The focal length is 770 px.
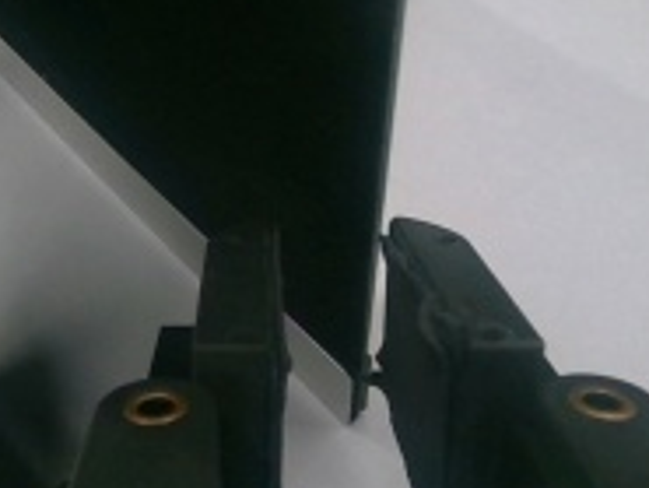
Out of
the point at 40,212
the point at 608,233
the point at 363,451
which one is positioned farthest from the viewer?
the point at 608,233

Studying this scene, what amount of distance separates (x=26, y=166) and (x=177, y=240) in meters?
0.052

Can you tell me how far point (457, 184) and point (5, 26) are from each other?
13.2 cm

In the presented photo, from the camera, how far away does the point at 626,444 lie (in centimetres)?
6.6

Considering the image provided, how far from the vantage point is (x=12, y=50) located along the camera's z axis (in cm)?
19.9

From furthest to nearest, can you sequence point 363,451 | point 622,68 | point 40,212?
point 622,68, point 40,212, point 363,451

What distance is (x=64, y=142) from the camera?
0.209 meters

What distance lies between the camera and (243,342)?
7.4cm

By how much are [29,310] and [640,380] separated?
0.147 metres

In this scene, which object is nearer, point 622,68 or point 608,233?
point 608,233

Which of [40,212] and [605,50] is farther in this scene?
[605,50]

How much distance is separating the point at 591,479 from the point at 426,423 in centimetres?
2.3

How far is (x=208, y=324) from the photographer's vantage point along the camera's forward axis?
0.077 m

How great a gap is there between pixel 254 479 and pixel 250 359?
0.47 inches

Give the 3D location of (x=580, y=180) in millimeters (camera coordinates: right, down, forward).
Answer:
(76, -19, 234)

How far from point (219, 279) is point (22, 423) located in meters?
0.093

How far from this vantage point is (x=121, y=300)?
0.180m

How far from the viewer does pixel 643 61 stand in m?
0.281

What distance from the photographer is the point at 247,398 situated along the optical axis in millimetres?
73

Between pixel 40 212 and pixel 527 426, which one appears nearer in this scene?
pixel 527 426

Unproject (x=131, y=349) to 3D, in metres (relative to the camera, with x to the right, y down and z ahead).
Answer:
(-0.044, 0.024, 0.172)

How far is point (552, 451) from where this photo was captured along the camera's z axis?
68 mm

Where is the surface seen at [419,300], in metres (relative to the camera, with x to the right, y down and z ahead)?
(0.010, 0.006, 0.085)
